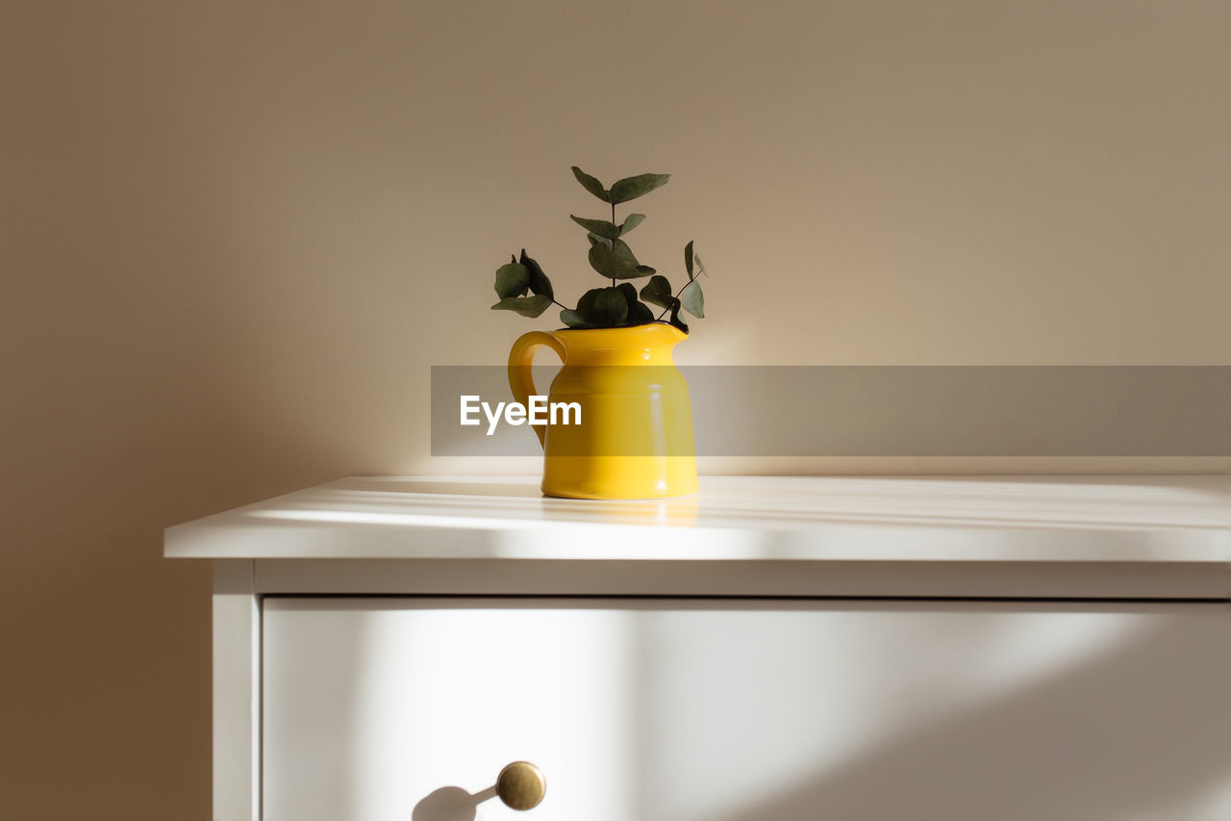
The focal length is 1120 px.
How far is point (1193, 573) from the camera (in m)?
0.659
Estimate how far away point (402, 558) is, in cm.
66.6
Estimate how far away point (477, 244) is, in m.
1.030
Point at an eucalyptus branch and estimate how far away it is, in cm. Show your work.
Pixel: (607, 264)
Edges: (496, 289), (698, 259)
Size in the image = √((698 - 496)² + (289 - 259)²) = 204 px
True size ≈ 14.9 cm
Depth = focal length · true size / size in the image = 1120 · 14.9 / 204 = 81.8 cm
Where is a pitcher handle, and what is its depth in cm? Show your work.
Pixel: (523, 369)
Edges: (532, 330), (540, 443)
Size in the image = √((540 - 532)² + (443 - 330)²) = 113 px
True size ≈ 8.7 cm
Depth = focal length · true size / size in the image = 1120 · 8.7 / 113 = 86.2 cm
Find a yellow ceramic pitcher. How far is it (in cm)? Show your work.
Pixel: (612, 413)
Edges: (563, 329), (664, 495)
Size in the image = √((664 - 563)² + (495 - 329)²) = 194 px
True size ≈ 14.0 cm
Depth = focal length · true size / size in the image = 1120 · 14.0 / 194 = 80.8 cm
